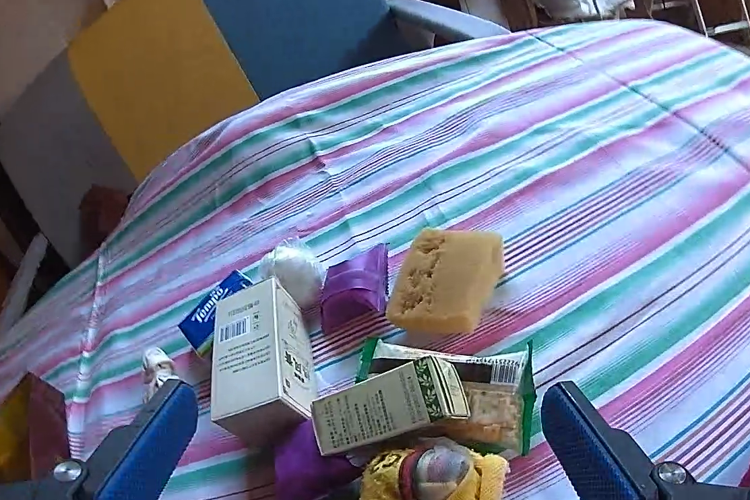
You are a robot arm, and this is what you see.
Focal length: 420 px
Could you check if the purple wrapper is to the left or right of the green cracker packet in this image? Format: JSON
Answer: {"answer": "left"}
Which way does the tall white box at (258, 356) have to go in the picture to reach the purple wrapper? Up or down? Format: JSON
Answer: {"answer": "down"}
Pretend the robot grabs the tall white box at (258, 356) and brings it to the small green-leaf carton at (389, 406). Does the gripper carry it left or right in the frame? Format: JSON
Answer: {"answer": "right"}
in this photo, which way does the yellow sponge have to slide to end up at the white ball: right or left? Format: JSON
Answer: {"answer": "left"}
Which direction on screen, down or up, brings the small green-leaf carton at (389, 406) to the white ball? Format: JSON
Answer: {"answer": "up"}
